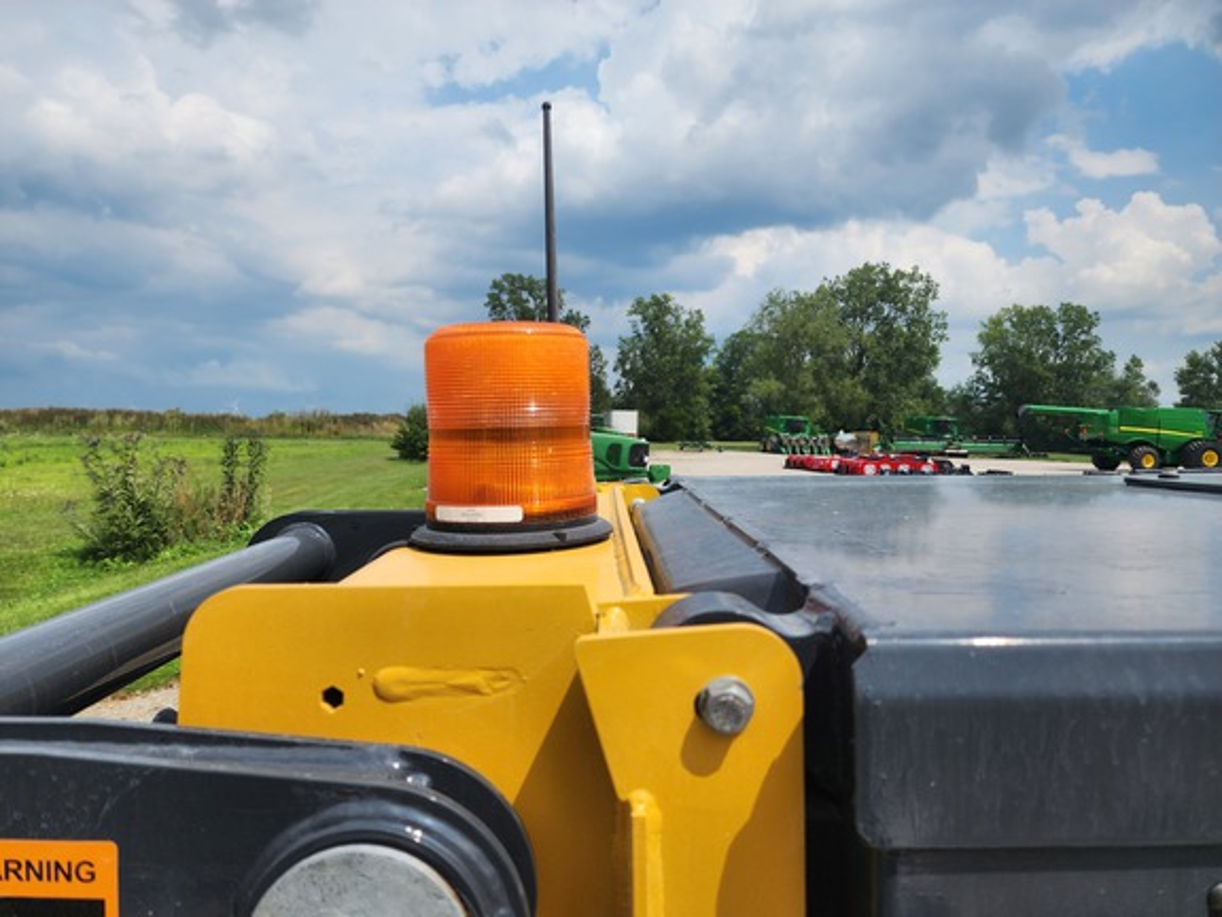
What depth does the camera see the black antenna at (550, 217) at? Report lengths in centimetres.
172.5 cm
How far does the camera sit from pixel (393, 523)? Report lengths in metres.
1.624 m
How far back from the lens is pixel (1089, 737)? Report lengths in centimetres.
113.8 cm
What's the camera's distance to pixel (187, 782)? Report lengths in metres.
1.166 m
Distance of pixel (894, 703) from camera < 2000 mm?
yes
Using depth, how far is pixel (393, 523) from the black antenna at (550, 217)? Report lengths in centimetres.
44.4 cm
